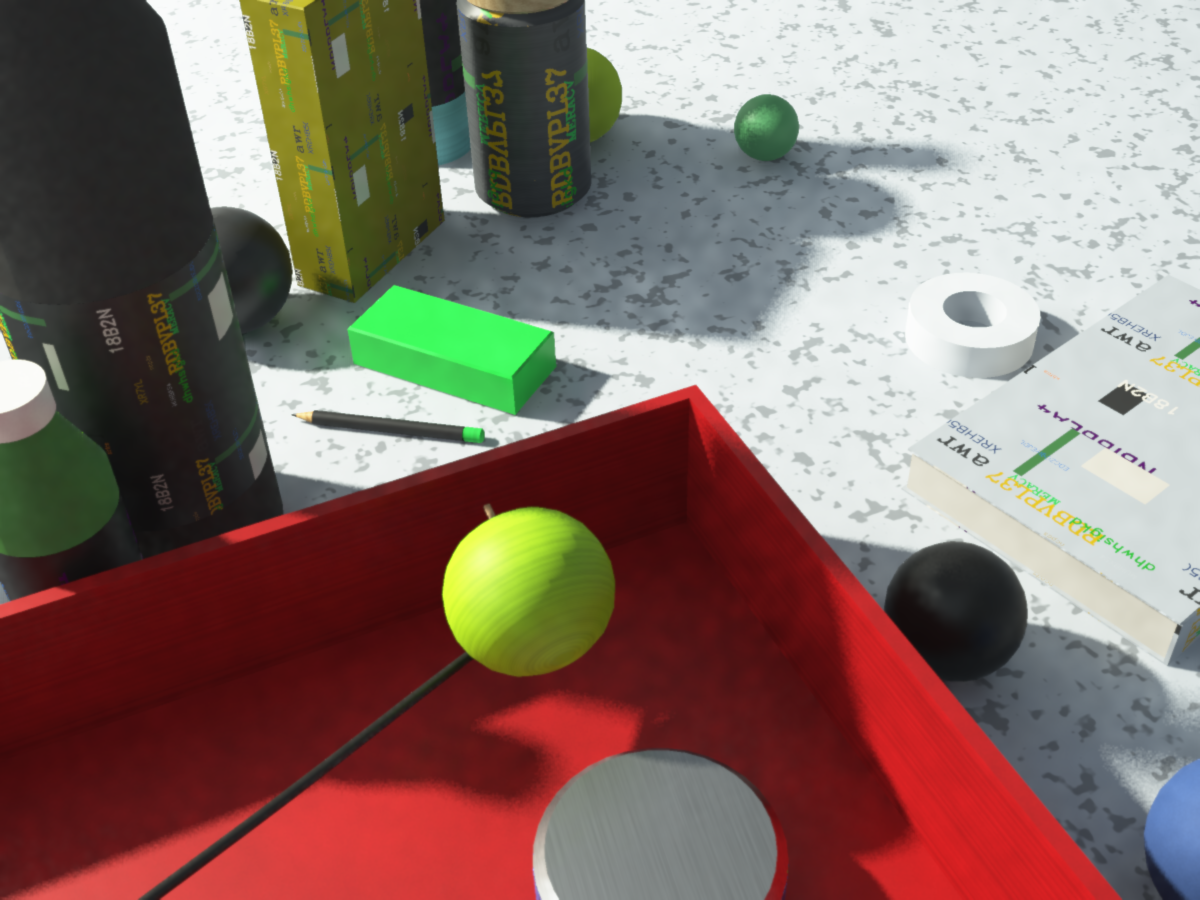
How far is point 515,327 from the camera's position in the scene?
0.705 meters

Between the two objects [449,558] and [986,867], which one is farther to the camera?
[449,558]

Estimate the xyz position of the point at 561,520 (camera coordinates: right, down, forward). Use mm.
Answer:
(-13, 25, 492)

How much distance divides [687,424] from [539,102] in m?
0.266

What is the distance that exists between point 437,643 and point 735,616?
0.408 feet

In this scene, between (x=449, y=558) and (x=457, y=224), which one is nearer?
(x=449, y=558)

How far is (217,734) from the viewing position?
54.7 centimetres

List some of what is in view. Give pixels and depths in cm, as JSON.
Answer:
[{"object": "pen", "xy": [393, 425], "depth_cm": 67.9}, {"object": "book", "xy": [1091, 470], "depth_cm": 61.4}]

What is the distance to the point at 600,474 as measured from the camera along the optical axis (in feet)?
1.922

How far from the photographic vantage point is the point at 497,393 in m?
0.686

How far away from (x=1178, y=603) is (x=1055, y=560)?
53 mm

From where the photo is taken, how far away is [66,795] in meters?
0.528

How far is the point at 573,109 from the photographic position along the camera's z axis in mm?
787

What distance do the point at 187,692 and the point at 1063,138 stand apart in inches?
24.71

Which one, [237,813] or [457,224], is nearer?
[237,813]

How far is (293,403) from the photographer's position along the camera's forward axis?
70.3cm

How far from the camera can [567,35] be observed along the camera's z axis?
75.6 centimetres

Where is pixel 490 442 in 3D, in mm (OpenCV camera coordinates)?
(-53, -4, 677)
